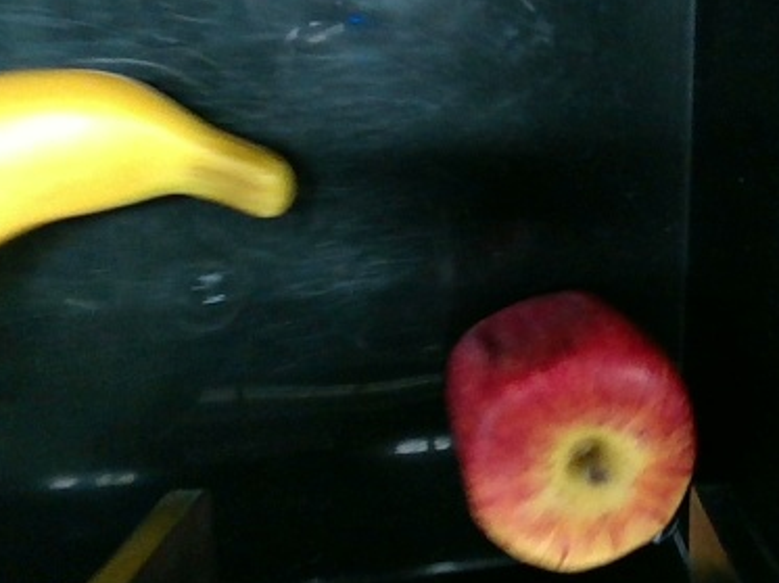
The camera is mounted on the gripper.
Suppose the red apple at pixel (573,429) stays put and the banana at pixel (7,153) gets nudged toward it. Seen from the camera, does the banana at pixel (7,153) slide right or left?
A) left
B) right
B
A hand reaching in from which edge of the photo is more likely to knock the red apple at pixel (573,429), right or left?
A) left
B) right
B
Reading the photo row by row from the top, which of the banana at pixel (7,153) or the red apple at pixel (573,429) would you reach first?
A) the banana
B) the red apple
A
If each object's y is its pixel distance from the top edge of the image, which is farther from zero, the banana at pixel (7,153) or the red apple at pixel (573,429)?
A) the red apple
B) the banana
A
